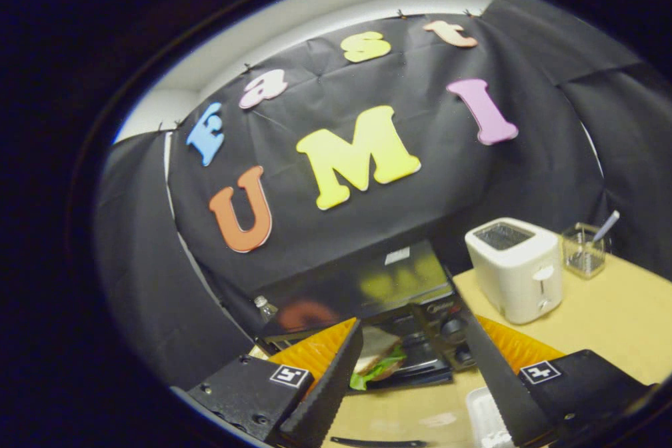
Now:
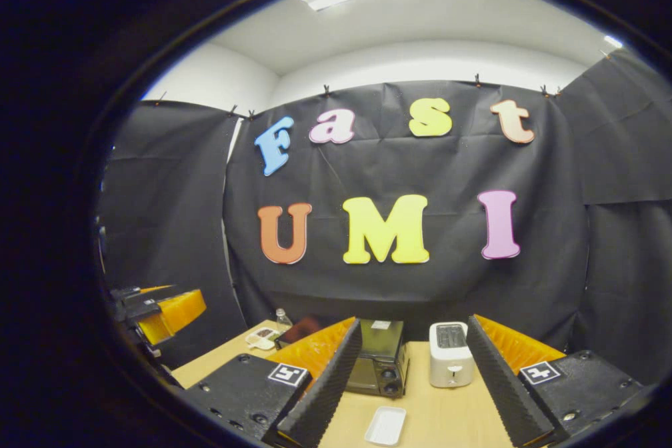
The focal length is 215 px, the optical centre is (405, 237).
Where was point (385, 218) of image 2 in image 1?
[350, 141]
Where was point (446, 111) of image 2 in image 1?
[380, 38]
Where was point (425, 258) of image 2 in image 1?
[415, 165]
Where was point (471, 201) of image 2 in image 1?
[441, 95]
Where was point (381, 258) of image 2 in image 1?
[362, 185]
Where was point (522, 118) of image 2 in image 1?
[458, 31]
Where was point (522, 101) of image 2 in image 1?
[451, 21]
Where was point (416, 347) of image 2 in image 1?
[461, 282]
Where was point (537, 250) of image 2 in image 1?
[533, 130]
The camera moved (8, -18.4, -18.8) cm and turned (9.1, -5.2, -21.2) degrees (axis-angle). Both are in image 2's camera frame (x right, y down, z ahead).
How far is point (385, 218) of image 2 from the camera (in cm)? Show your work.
Match in image 1: (350, 141)
Lens distortion: too large to triangulate
Depth by eye ≈ 83.7 cm
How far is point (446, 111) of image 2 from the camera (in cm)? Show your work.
Match in image 1: (380, 38)
Lens distortion: too large to triangulate
Depth by eye ≈ 81.3 cm
